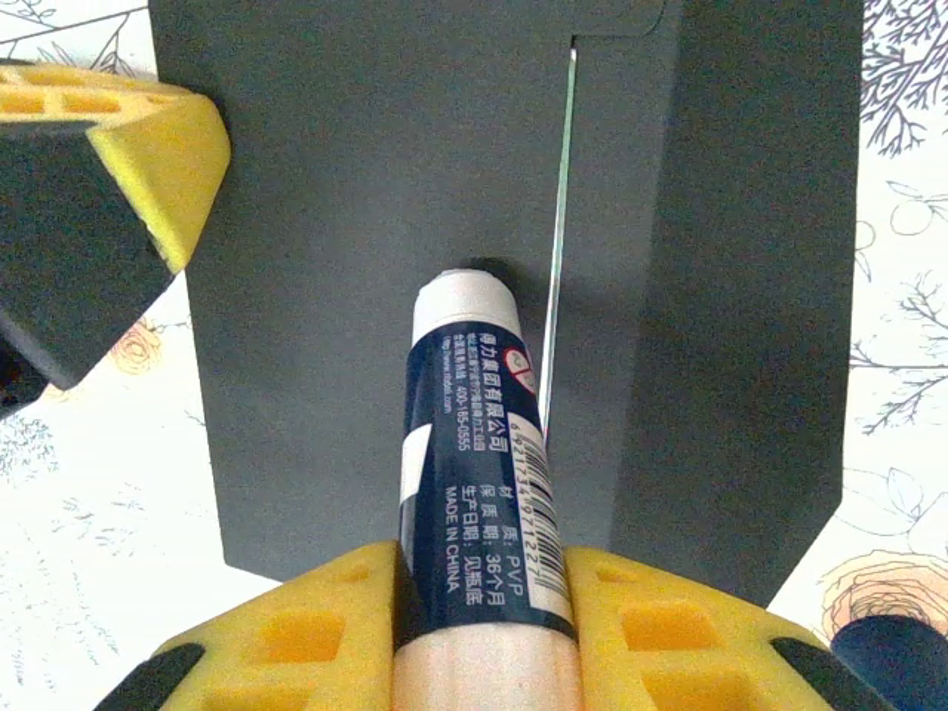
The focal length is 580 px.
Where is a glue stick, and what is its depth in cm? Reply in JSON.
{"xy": [485, 643], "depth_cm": 6.8}
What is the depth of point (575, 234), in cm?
12.5
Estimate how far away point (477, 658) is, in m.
0.07
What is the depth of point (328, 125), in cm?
13.5
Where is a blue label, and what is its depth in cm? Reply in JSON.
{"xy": [482, 548], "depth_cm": 7.6}
